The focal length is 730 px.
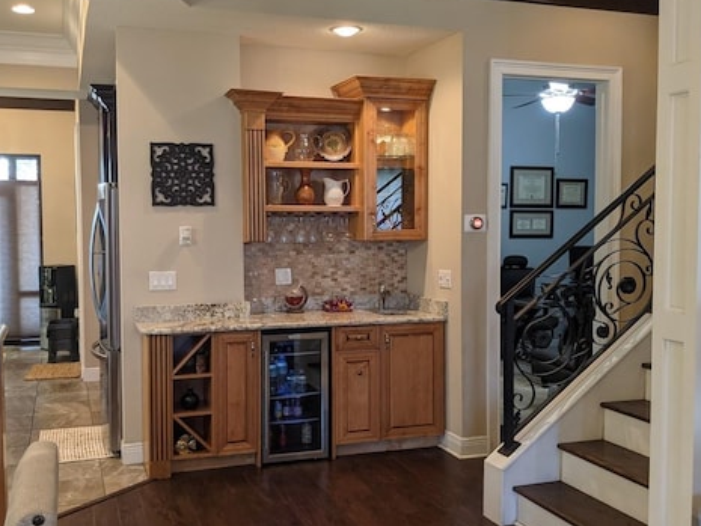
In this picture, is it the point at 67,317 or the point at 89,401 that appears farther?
the point at 67,317

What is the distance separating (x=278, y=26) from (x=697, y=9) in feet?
8.95

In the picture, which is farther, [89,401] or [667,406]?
[89,401]

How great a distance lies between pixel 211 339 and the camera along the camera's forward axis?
438 centimetres

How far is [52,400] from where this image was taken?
637 centimetres

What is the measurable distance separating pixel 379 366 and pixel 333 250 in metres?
0.99

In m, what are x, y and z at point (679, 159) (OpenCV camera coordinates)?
(1.13, -0.36, 2.56)

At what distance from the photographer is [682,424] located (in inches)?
100

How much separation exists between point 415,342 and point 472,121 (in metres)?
1.49

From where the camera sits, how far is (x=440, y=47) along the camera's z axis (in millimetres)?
4943

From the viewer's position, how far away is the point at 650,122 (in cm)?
521

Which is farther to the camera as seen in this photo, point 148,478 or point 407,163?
point 407,163

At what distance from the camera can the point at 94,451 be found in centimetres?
487

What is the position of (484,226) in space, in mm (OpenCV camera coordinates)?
(875, -236, 4790)

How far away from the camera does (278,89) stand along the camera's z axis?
5.09 meters

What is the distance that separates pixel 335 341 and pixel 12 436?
2.59m

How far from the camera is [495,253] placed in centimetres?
483

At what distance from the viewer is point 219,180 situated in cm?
469

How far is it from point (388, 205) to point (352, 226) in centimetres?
31

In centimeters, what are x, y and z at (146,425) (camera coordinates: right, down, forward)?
(-122, 97, 430)

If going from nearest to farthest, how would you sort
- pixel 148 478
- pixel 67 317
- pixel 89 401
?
pixel 148 478
pixel 89 401
pixel 67 317

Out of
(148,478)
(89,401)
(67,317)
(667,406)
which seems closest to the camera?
(667,406)

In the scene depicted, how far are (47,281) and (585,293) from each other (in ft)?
20.3
